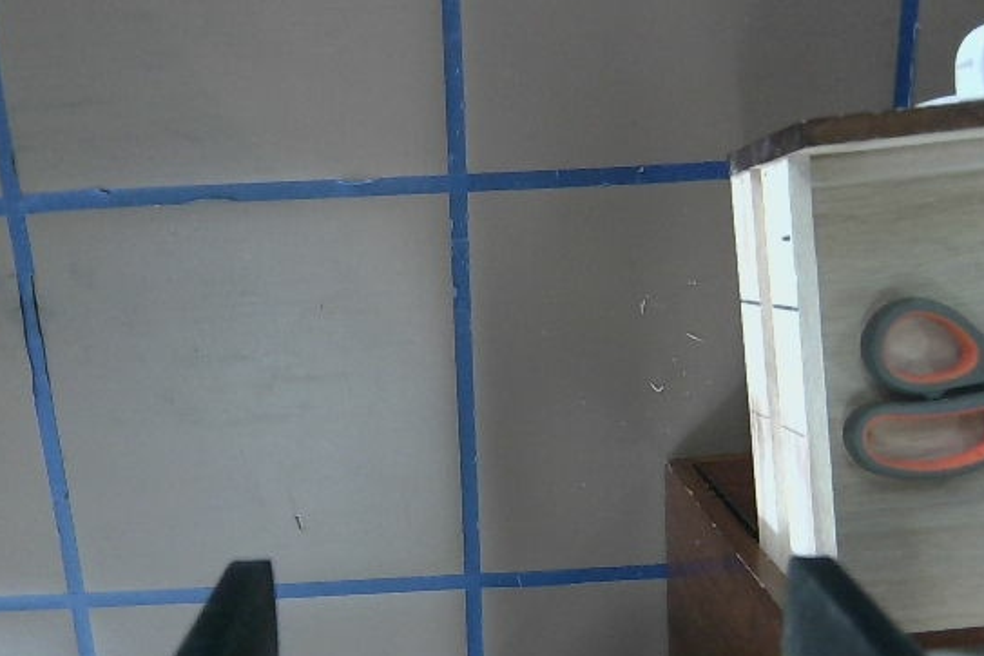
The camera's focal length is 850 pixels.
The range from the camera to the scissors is 14.1 inches.
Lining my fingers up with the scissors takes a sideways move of 6.9 inches right.
